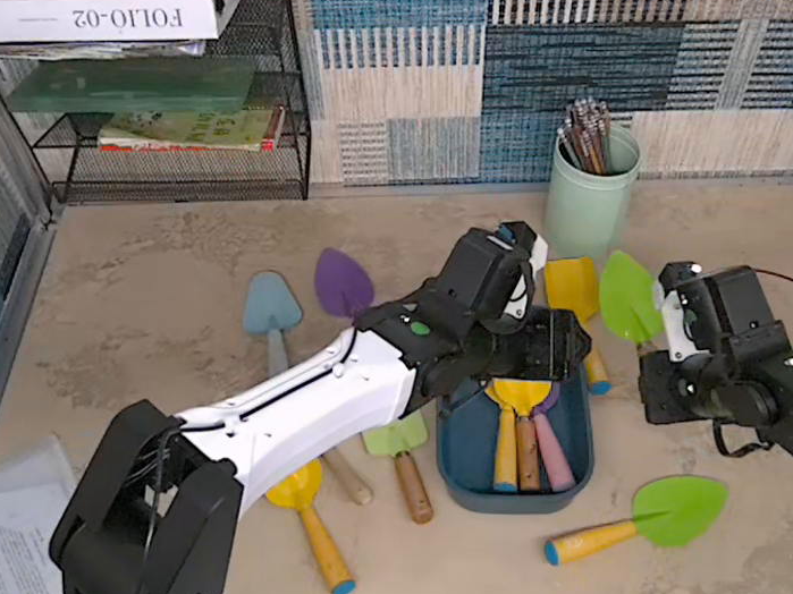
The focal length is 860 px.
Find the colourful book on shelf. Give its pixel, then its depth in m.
(230, 129), 1.026 m
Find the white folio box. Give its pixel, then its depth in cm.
(183, 0), 80.0 cm
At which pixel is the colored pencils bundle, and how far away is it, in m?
(585, 129), 1.052 m
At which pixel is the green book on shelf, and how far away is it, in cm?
(48, 88), 100.7 cm
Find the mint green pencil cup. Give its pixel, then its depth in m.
(589, 214), 1.091 m
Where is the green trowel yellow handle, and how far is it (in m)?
(671, 511), 0.928 m
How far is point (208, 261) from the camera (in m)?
1.16
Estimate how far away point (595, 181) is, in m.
1.05
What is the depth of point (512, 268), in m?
0.70
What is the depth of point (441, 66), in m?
1.13
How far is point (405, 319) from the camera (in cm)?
67.0
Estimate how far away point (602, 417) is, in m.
0.99
